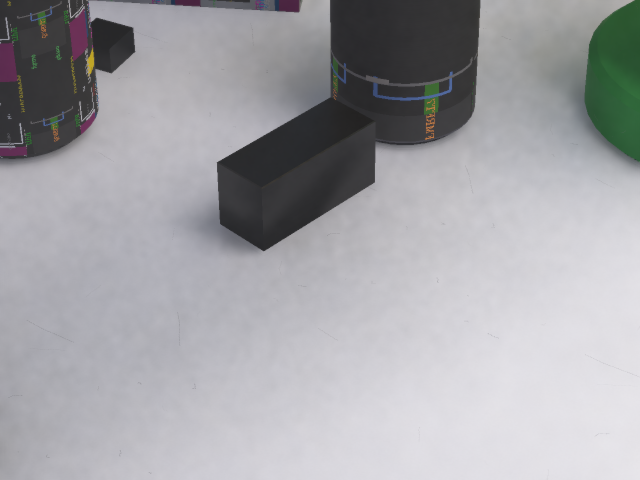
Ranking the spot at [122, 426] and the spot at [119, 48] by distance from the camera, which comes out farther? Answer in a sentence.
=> Comparing the spot at [119, 48] and the spot at [122, 426], the more distant object is the spot at [119, 48].
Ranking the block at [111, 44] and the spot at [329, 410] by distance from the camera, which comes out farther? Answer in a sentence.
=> Comparing the spot at [329, 410] and the block at [111, 44], the more distant object is the block at [111, 44].
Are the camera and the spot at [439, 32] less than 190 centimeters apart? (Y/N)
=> Y.
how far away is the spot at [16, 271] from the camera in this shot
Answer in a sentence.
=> The distance between the camera and the spot at [16, 271] comes out to 84.8 centimeters.
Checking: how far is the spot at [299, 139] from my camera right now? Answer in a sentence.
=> The range from the camera to the spot at [299, 139] is 86.5 centimeters.
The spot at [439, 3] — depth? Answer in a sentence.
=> From where the picture was taken, the spot at [439, 3] is about 87.2 centimeters away.
